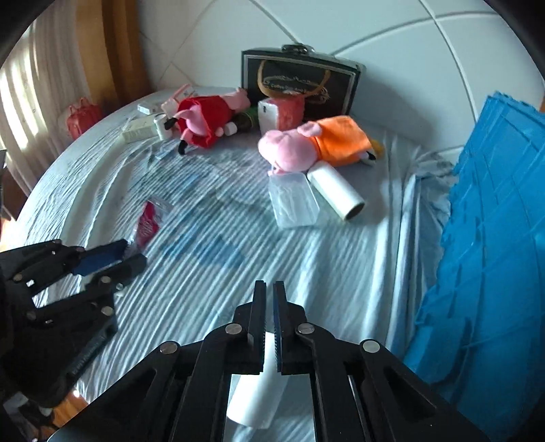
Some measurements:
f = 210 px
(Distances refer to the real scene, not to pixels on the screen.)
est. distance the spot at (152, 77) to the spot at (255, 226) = 93.2 centimeters
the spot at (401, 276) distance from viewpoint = 23.2 centimeters
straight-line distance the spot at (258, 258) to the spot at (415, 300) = 22.7 centimeters
